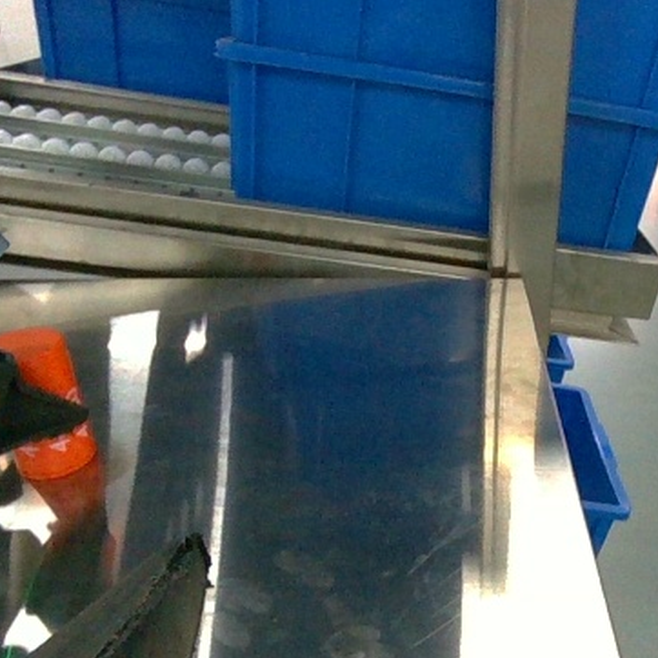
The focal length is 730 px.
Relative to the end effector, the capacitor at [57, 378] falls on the left.
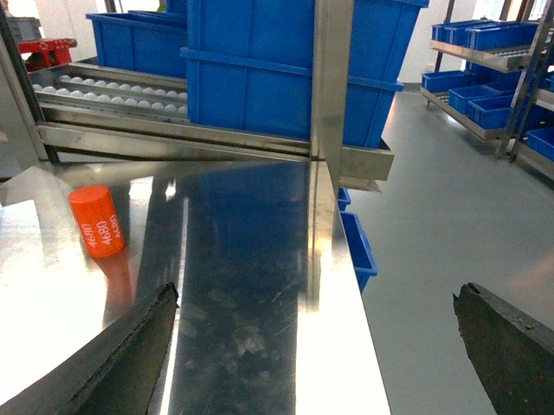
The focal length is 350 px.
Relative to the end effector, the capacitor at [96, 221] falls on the left.
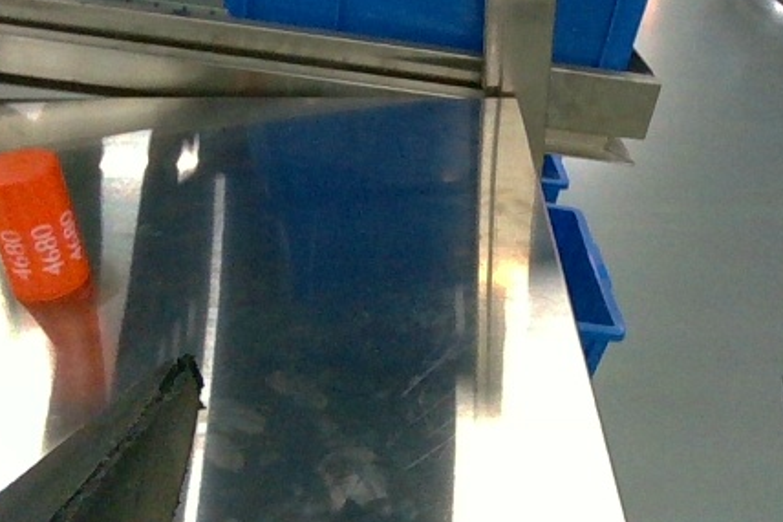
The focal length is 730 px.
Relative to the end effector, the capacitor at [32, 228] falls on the left.
